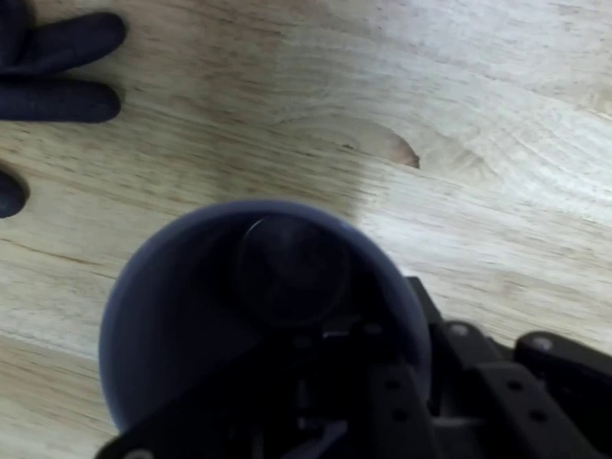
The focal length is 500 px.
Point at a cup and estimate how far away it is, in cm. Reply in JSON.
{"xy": [200, 301], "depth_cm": 20.9}
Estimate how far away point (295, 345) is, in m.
0.119
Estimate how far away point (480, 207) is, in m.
0.259
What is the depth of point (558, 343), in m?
0.120
